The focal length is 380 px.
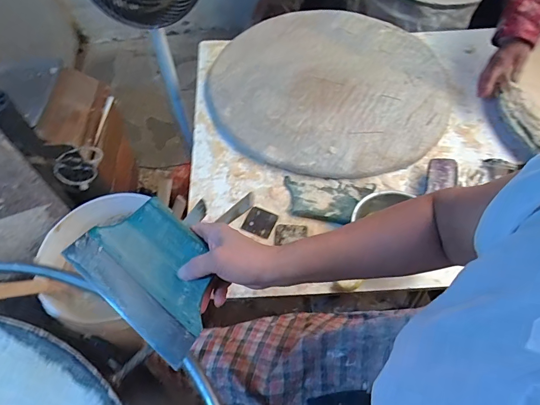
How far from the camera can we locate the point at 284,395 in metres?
0.526

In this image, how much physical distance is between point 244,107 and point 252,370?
639mm

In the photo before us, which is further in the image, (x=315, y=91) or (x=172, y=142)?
(x=172, y=142)

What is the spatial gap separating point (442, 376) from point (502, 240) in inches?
4.29

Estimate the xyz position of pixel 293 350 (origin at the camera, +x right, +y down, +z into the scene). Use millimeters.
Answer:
(34, 212, 537)

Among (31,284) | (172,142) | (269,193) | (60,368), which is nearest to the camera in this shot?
(60,368)

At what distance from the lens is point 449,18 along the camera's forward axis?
1.695m

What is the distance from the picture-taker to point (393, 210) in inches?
17.40

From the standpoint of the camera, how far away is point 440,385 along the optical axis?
26.9 centimetres

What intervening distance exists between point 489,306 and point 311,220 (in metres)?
0.516

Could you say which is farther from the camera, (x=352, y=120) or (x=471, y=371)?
(x=352, y=120)

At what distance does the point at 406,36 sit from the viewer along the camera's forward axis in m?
1.070

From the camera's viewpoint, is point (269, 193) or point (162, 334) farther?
point (269, 193)

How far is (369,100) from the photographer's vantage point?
94.3 centimetres

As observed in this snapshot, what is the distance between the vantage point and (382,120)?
0.900 metres

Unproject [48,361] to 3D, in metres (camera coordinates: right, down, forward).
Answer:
(-0.275, 0.198, 0.466)

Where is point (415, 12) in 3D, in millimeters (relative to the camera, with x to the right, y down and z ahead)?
(636, -827, 1636)

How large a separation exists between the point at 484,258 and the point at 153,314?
1.111 ft

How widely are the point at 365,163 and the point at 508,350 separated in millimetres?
628

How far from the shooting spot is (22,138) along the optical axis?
0.884 m

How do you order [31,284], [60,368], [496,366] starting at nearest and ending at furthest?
[496,366], [60,368], [31,284]

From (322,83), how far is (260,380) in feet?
2.415

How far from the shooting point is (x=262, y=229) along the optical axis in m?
0.770
